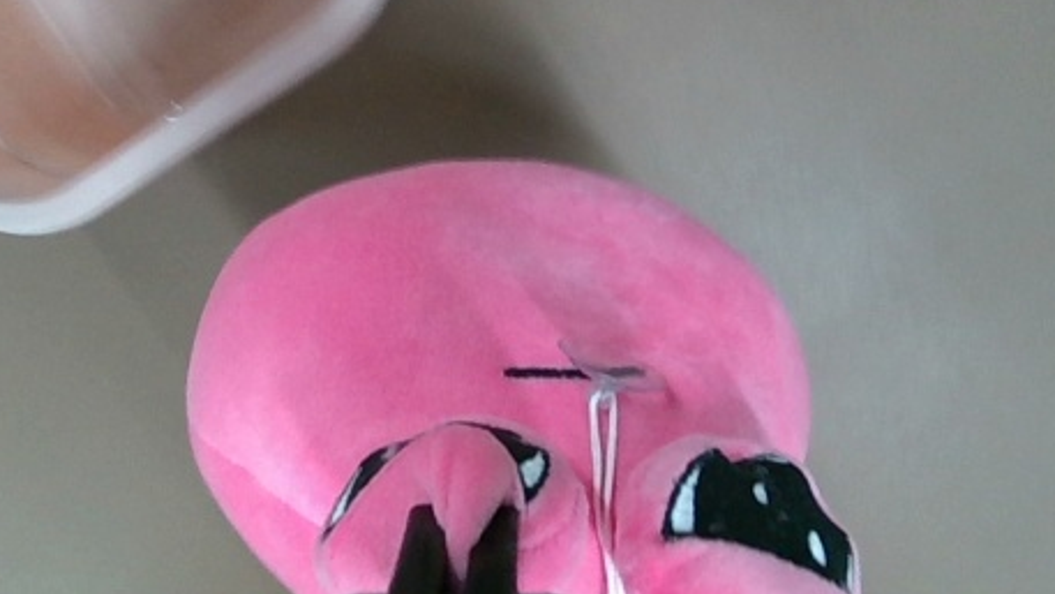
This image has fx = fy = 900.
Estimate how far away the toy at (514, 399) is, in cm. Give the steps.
Real span ≈ 14.6 cm
Edges: (198, 340), (803, 454)
Span in the image = sqrt((803 - 198)^2 + (454 - 340)^2) = 616 px
Depth = focal length * real span / span in the image = 900 * 14.6 / 616 = 21.3 cm
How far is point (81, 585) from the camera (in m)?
0.554
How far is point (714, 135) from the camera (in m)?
0.482
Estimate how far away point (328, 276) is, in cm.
21.5
